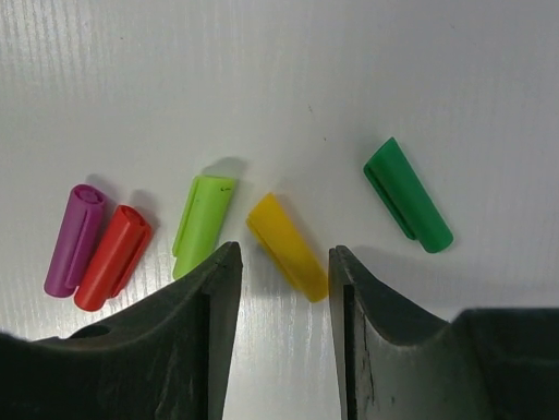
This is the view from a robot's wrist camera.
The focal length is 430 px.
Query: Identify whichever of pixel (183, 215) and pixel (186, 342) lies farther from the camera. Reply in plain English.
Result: Comparing how far pixel (183, 215) and pixel (186, 342) are from the camera, the farther is pixel (183, 215).
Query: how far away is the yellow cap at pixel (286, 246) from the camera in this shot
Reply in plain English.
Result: The distance between the lens and the yellow cap at pixel (286, 246) is 15.1 cm.
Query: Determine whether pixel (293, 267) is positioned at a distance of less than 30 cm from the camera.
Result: yes
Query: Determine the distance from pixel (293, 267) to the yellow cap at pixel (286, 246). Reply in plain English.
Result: The distance from pixel (293, 267) to the yellow cap at pixel (286, 246) is 0.9 cm.
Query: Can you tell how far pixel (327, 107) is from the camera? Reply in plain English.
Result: Judging by eye, pixel (327, 107) is 14.7 cm from the camera.
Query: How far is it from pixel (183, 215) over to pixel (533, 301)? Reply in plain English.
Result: Pixel (183, 215) and pixel (533, 301) are 13.2 cm apart.
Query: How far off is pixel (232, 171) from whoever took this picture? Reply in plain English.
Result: From the lens, pixel (232, 171) is about 15.5 cm away.
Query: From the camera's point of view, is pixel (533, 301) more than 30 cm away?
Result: no
